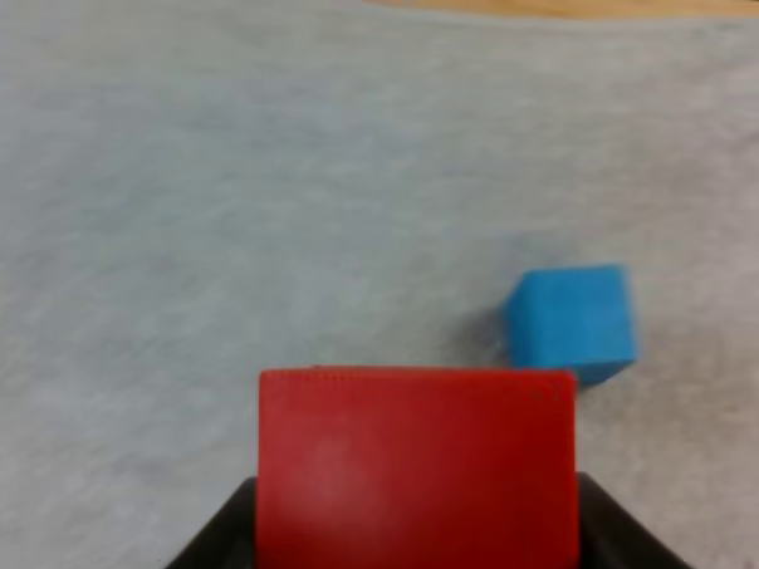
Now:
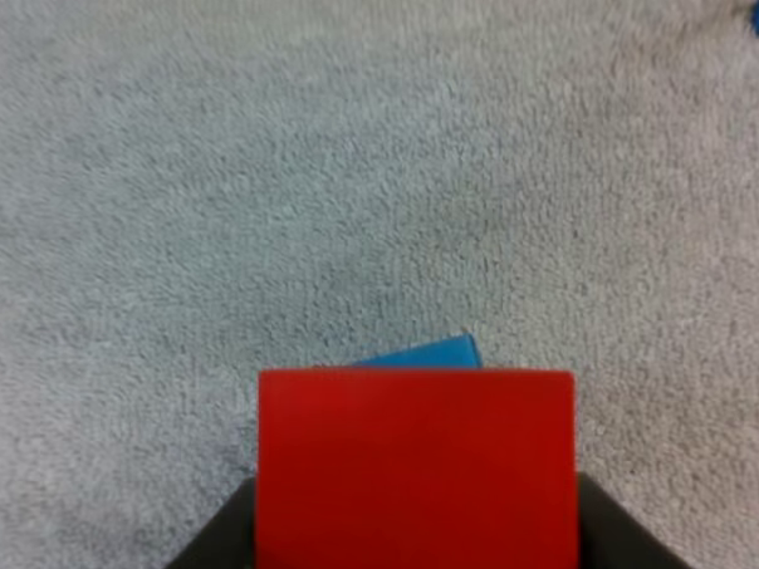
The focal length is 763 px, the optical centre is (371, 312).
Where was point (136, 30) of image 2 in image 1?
[422, 80]
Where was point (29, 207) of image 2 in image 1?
[351, 169]
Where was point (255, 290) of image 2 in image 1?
[479, 236]
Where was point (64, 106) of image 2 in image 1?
[377, 116]
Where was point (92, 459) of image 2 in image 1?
[375, 314]
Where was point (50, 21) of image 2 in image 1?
[373, 67]
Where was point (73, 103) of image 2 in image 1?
[382, 115]
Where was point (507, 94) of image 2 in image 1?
[640, 150]
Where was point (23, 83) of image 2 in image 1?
[353, 99]
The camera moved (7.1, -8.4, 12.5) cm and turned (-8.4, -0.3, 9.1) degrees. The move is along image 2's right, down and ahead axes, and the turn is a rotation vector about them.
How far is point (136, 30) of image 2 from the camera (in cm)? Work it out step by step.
Same point in image 1: (422, 80)
Lens distortion: small
Corrected for the turn = (422, 80) rotated by (8.4, 0.3, -9.1) degrees = (380, -54)
Parallax in x = 380 − 136 = 244 px
Pixels from centre = 380 − 371 = 9 px
Depth = (focal length × move right − pixels from centre × move ahead) ÷ parallax = (763 × 7.1 − 9 × 12.5) ÷ 244 = (5417.3 − 112.5) ÷ 244 = 5304.8 ÷ 244 = 21.7 cm
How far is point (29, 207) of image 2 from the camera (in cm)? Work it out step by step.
Same point in image 1: (351, 169)
Lens distortion: small
Corrected for the turn = (351, 169) rotated by (8.4, 0.3, -9.1) degrees = (322, 55)
Parallax in x = 322 − 29 = 293 px
Pixels from centre = 322 − 371 = -49 px
Depth = (focal length × move right − pixels from centre × move ahead) ÷ parallax = (763 × 7.1 − (-49) × 12.5) ÷ 293 = (5417.3 − (-612.5)) ÷ 293 = 6029.8 ÷ 293 = 20.6 cm
